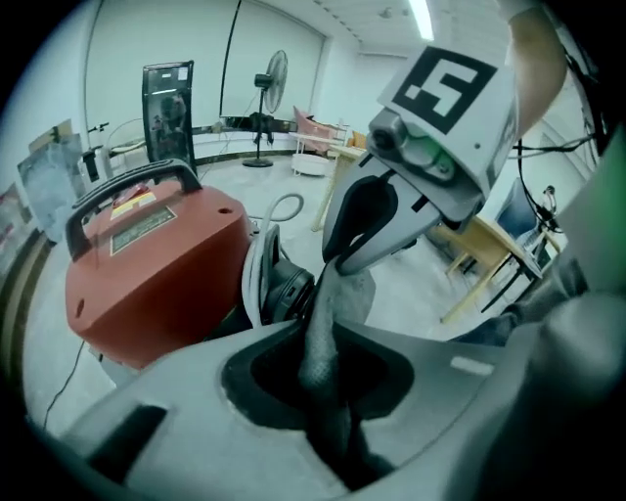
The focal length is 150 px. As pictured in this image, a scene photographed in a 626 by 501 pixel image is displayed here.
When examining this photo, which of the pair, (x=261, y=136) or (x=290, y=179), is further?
(x=261, y=136)

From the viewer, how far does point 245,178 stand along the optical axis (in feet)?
4.41

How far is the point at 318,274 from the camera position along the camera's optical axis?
2.093 feet

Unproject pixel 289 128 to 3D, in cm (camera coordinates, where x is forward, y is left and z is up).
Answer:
(242.1, 44.3, 231.4)

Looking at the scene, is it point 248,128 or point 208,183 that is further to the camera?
point 248,128

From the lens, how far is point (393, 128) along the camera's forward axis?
7.5 centimetres

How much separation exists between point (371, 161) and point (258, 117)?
262.9cm

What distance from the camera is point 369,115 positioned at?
2548 millimetres

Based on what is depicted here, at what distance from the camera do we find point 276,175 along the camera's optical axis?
1.52 metres

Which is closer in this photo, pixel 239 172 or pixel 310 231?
pixel 310 231

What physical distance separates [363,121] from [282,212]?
11.304 feet

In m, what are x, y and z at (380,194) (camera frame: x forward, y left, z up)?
(0.137, -0.070, 0.053)

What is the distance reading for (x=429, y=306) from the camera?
598mm

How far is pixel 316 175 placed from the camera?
1.75m

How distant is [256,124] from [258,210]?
1.94 m

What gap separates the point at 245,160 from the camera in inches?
70.28

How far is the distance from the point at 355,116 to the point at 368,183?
4.05 meters
